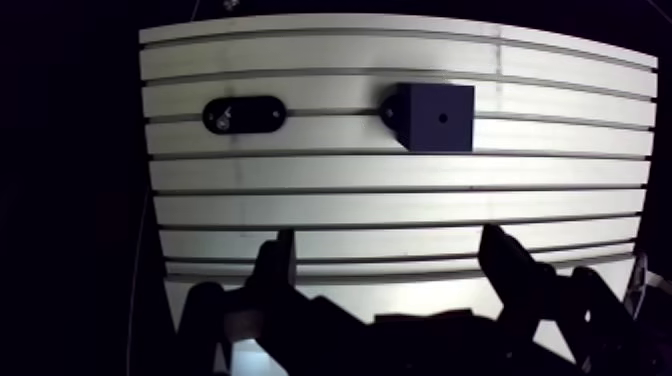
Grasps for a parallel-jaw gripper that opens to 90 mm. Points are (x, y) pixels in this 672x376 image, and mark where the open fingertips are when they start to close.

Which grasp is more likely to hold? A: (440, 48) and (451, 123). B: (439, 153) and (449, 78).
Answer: B

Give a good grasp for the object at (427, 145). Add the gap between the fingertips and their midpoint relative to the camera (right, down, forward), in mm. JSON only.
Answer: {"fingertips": [[430, 78], [436, 153]], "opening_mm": 89, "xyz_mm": [130, -88, 426]}

